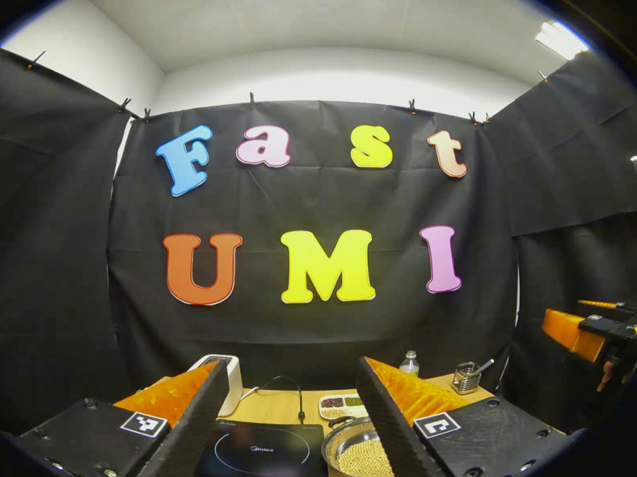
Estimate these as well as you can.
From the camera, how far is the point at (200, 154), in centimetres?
97.2 centimetres
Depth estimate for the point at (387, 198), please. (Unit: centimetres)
101.9 centimetres
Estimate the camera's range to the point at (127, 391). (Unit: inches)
24.0 inches
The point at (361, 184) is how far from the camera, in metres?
1.015 metres
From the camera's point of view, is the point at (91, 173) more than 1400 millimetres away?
no
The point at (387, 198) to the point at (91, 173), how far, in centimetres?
123.4 centimetres
